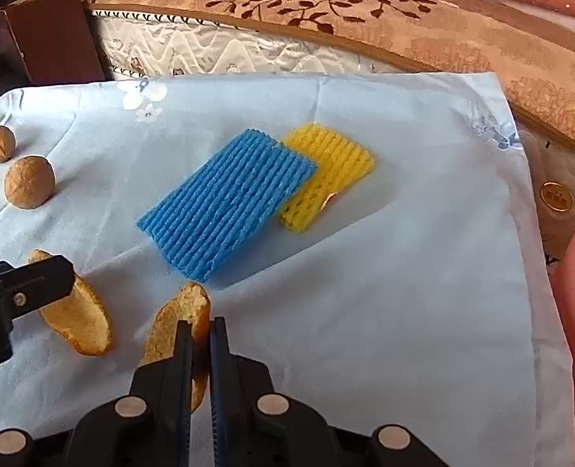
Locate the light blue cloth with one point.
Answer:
(394, 311)
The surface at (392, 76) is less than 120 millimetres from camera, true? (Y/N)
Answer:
N
